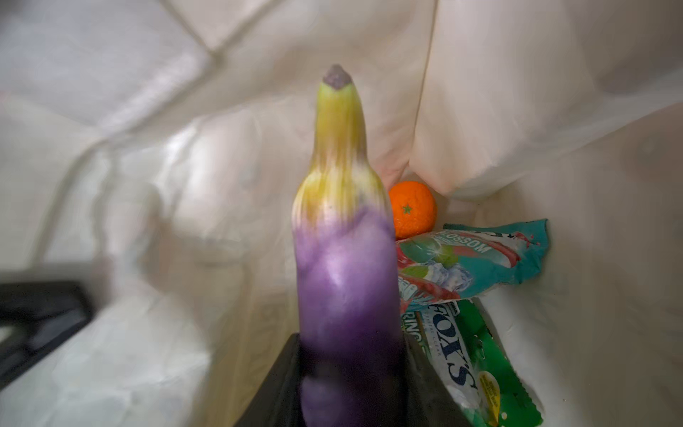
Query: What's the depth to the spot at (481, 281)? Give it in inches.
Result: about 6.8 in
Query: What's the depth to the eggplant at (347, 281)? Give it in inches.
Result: about 2.8 in
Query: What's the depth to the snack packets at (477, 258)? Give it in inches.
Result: about 7.0 in
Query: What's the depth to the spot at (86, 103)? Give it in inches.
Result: about 2.4 in
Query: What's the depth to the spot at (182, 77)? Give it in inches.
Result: about 2.7 in
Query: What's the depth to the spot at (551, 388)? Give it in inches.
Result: about 5.9 in
